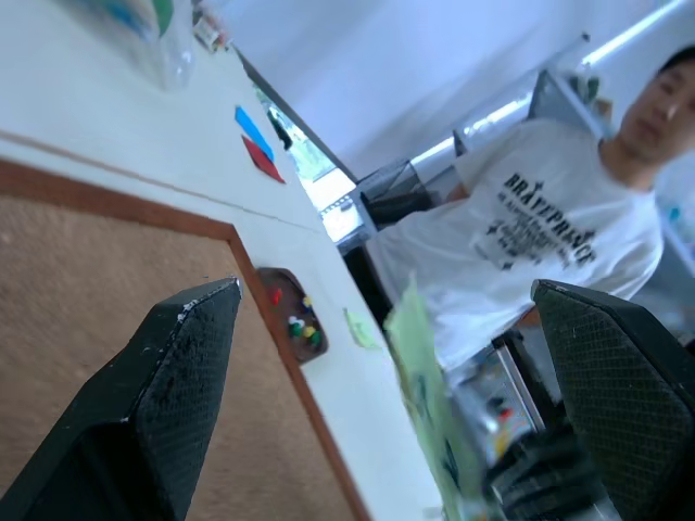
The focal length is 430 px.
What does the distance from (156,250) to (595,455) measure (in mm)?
231

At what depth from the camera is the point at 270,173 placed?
22.49 inches

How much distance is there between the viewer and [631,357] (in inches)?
2.67

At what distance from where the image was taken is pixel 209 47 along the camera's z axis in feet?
1.95

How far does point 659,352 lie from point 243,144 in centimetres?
52.4

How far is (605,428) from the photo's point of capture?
7.6 cm

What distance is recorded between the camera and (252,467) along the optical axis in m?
0.22

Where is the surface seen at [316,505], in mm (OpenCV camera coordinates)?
(-19, 149, 261)

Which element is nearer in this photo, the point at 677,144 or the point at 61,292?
the point at 61,292

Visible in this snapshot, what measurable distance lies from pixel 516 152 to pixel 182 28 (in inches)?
32.15

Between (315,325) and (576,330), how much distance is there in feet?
1.09

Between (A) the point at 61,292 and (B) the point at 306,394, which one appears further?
(B) the point at 306,394

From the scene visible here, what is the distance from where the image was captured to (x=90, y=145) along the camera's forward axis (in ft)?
0.84

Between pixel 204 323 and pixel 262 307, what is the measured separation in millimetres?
248

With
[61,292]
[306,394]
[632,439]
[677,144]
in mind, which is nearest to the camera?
[632,439]

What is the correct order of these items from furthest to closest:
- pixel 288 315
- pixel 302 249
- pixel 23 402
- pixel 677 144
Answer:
pixel 677 144
pixel 302 249
pixel 288 315
pixel 23 402

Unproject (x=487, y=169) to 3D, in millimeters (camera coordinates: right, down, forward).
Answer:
(335, -223, 1030)

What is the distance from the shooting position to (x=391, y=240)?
1004 mm

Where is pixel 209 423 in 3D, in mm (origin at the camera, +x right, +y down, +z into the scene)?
(-27, 32, 84)

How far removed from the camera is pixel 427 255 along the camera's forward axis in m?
0.96

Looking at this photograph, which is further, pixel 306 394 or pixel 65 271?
pixel 306 394

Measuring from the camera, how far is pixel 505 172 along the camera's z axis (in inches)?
38.74

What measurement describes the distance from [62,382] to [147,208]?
0.12 metres
